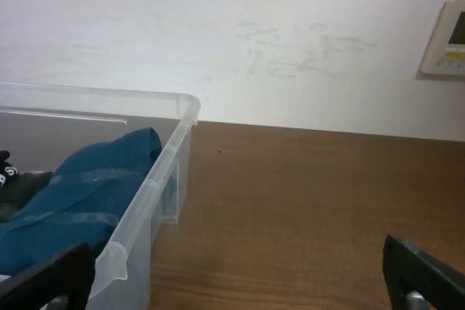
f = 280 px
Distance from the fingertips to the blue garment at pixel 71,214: 21.0 centimeters.
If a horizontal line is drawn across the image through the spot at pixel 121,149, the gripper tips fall below it.
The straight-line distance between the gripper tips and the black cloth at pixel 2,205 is 30.8 centimeters.
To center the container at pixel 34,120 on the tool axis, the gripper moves 26.3 centimeters left and 4.5 centimeters down.
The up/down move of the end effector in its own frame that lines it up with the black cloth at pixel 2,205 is 9.9 centimeters down.
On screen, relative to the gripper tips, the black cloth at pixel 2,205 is higher.
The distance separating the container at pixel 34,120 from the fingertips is 39.2 centimeters.
